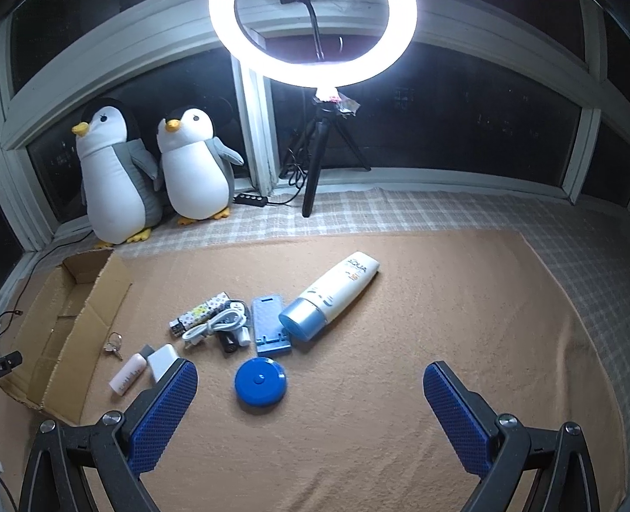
Q: Need depth of the blue round case from the camera. Report lengths in inches.
A: Close to 8.7 in.
Q: Checking: how far is the point at (97, 209) from my camera right now (inches)?
A: The point at (97, 209) sits about 15.0 in away.
Q: How far into the scene is the point at (303, 361), counting from the camera (inches)?
A: 9.8 in, roughly.
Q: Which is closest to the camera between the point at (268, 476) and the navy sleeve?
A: I don't see any navy sleeve in this image.
